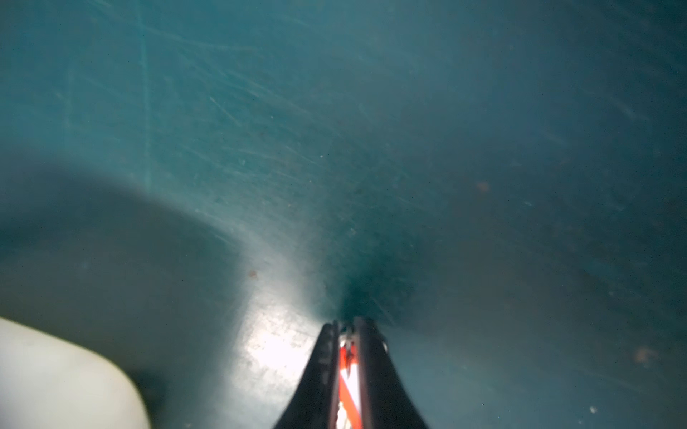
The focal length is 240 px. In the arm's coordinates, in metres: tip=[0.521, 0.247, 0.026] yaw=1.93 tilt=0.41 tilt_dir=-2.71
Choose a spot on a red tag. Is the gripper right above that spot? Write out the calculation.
Red tag: at (347, 370)
Where the gripper would land: (353, 339)
Gap right in the picture: about -0.002 m
Gap up in the picture: about -0.007 m
Picture right, in the arm's axes = (cos(yaw), sin(yaw)) = (cos(1.93), sin(1.93)) = (-0.352, 0.936)
Picture up, in the arm's axes = (-sin(yaw), cos(yaw)) = (-0.936, -0.352)
Move = gap right * picture right + gap up * picture up = -0.002 * (-0.352, 0.936) + (-0.007) * (-0.936, -0.352) = (0.007, 0.001) m
Target = tip + move = (0.521, 0.247) + (0.007, 0.001) = (0.528, 0.248) m
Distance to move = sqrt(0.007^2 + 0.001^2) = 0.007 m
Lined up (within 0.02 m)? 0.007 < 0.02, so yes
